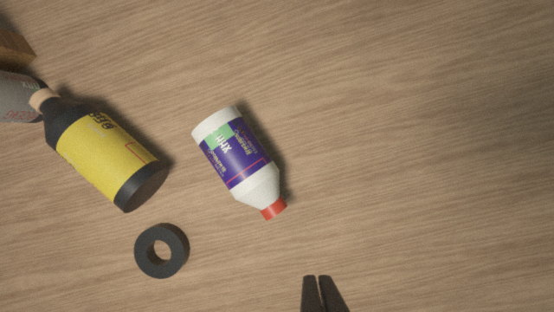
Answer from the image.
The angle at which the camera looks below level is 82°.
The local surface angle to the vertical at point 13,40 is 0°.
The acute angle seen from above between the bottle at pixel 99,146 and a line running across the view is 40°.
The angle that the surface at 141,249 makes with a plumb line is 90°.
